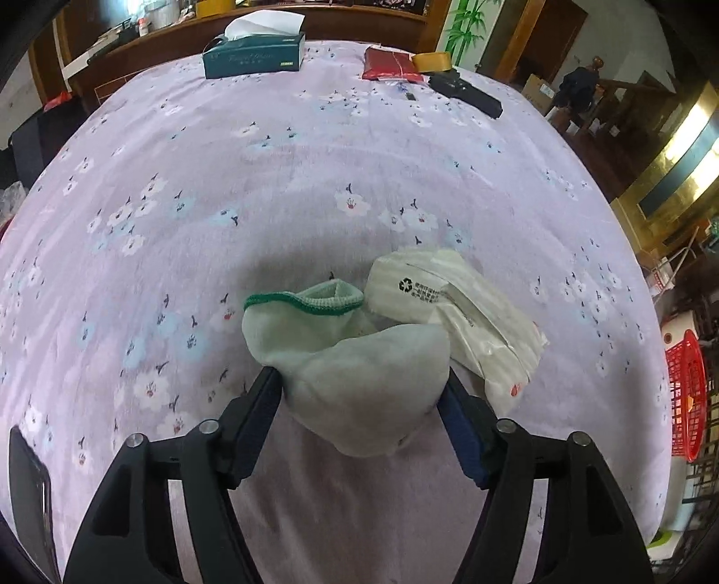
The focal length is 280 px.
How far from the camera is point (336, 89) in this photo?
0.874ft

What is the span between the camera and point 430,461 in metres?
0.124

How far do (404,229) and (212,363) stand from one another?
0.146 metres

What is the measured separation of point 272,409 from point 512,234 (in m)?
0.212

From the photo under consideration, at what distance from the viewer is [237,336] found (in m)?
0.139

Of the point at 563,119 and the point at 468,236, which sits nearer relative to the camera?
the point at 468,236

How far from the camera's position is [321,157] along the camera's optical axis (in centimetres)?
20.4

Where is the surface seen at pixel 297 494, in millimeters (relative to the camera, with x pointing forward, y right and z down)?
(110, -30, 97)

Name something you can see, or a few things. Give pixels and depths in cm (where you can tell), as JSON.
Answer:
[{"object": "red packet", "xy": [391, 65], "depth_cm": 29.7}, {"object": "crumpled white wrapper", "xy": [459, 310], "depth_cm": 13.3}, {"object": "dark phone", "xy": [27, 494]}, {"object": "yellow tape roll", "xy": [432, 61]}, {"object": "green tissue box", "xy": [252, 54]}, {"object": "purple flowered tablecloth", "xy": [315, 180], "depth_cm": 19.2}]

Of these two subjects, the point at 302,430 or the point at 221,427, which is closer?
the point at 221,427

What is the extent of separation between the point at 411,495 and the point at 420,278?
11.3 centimetres

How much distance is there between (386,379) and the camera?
0.320ft

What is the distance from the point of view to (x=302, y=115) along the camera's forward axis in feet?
0.759

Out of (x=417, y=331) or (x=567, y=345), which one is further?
(x=567, y=345)

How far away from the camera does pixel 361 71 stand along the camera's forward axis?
0.304m

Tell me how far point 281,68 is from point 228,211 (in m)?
0.284

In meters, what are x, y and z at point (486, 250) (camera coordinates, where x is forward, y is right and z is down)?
(0.187, 0.095, -0.036)

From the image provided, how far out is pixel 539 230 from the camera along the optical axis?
0.209 meters
